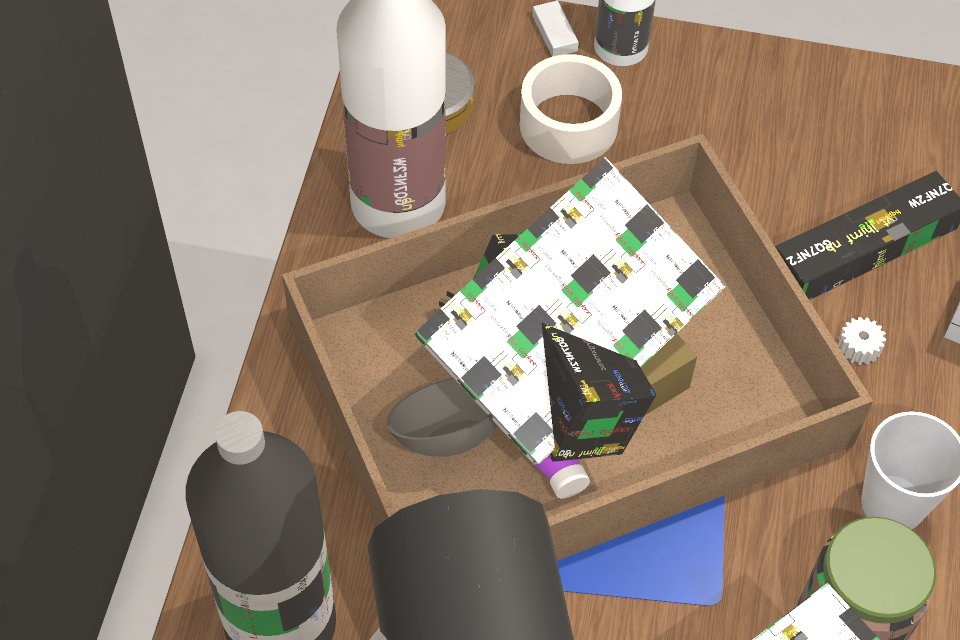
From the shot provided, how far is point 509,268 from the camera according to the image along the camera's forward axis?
1.306m

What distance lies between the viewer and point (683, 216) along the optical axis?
1518 millimetres

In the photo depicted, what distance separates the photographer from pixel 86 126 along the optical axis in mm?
1829

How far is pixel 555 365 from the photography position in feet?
4.229

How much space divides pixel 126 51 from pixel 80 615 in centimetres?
106.8

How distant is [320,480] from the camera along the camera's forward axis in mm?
1368

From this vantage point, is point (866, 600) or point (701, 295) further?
point (701, 295)

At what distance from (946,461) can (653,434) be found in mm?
240

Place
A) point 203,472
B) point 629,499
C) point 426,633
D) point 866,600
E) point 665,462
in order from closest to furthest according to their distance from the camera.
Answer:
1. point 426,633
2. point 203,472
3. point 866,600
4. point 629,499
5. point 665,462

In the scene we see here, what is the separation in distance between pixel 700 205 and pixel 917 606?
1.573 ft

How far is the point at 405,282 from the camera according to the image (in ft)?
4.798

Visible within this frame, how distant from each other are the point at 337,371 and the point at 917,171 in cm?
58.3

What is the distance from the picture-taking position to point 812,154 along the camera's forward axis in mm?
1564

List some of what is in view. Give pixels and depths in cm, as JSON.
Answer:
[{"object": "jar", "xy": [878, 574], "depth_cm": 118.3}]

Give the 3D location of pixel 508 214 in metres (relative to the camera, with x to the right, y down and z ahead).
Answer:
(0.025, -0.093, 1.442)

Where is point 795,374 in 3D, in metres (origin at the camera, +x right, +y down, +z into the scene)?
(0.274, 0.047, 1.428)

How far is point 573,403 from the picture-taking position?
126.9 centimetres

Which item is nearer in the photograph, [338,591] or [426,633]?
[426,633]
